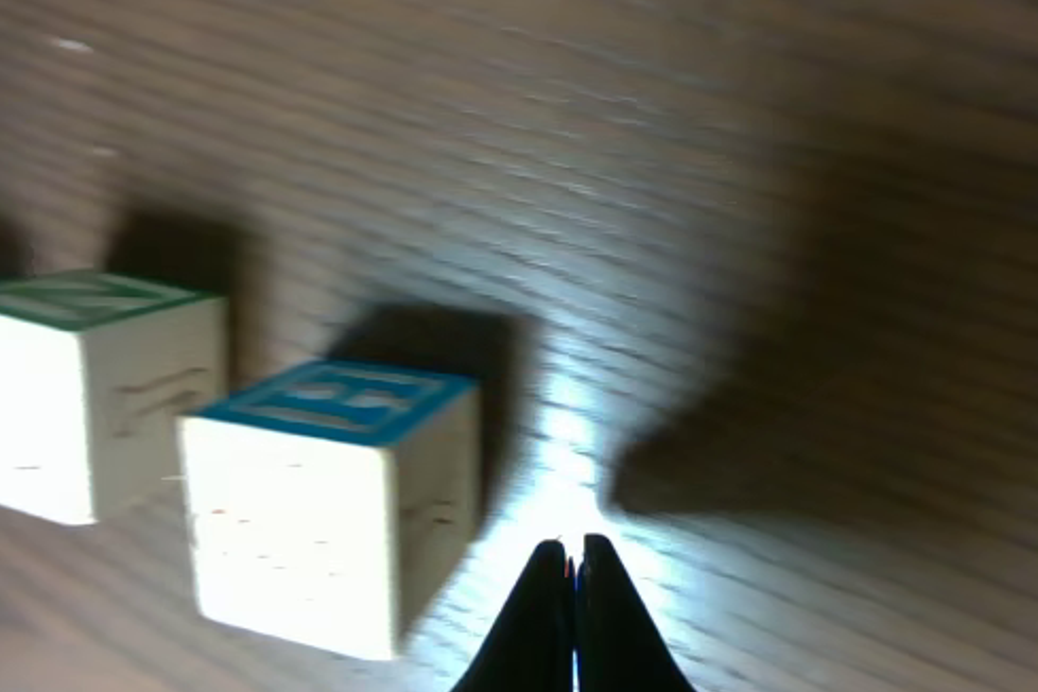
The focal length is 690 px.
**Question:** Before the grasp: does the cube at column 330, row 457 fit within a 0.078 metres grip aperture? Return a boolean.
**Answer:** true

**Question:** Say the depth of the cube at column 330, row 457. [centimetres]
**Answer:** approximately 8.4 centimetres

